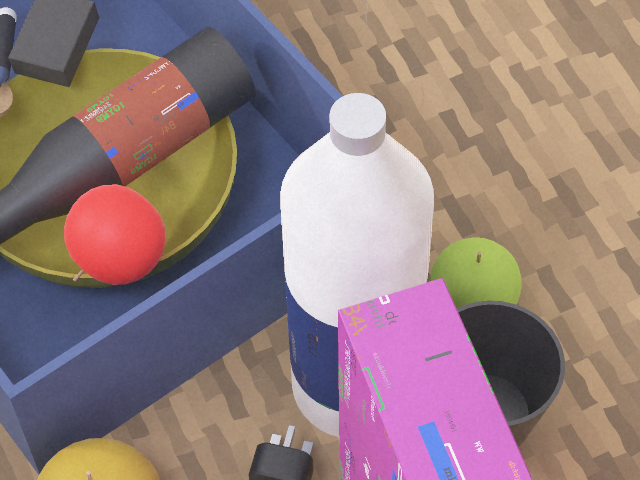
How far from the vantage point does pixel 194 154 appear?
1.216 meters

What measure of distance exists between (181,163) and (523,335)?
0.969ft

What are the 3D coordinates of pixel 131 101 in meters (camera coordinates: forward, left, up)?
(1.120, 0.128, 0.094)

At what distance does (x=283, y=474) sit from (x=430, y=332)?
0.866 ft

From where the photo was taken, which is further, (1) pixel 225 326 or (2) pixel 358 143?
(1) pixel 225 326

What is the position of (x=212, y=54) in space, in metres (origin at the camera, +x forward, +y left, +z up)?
(1.134, 0.074, 0.128)

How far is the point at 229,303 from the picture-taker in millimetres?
1100

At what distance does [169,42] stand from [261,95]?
0.354 feet

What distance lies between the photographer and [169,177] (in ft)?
4.006

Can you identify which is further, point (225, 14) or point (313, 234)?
point (225, 14)

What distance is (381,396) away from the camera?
81.7 cm

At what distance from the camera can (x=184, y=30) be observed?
129.8 centimetres

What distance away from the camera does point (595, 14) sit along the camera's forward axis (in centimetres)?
130.8

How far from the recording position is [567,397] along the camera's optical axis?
1131mm

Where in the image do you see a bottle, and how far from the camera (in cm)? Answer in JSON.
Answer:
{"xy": [348, 240], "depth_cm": 91.2}

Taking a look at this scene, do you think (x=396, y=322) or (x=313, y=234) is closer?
(x=396, y=322)

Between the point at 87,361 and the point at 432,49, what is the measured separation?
0.416m

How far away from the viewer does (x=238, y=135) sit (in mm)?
1247
